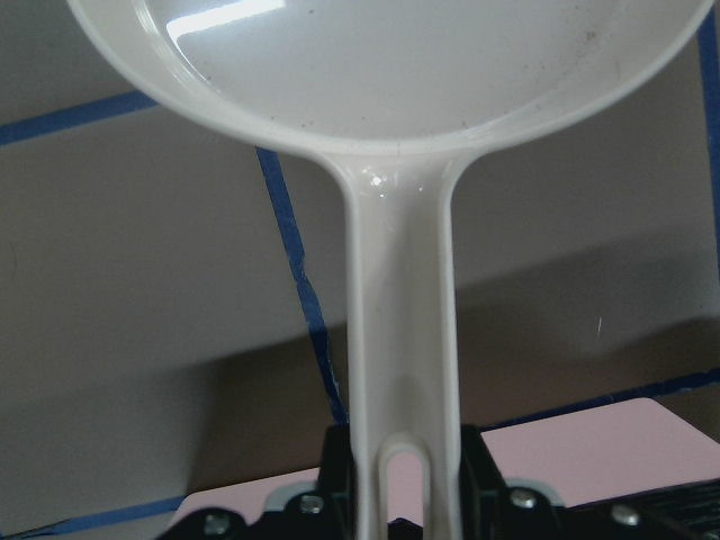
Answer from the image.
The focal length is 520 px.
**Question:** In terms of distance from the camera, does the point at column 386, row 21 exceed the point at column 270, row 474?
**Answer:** No.

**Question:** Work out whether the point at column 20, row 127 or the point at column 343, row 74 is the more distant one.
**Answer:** The point at column 20, row 127.

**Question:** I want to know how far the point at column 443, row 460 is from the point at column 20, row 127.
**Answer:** Approximately 269 millimetres.

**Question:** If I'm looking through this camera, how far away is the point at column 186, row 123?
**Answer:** Approximately 269 millimetres.

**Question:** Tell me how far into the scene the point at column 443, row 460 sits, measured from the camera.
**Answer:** Approximately 133 millimetres.

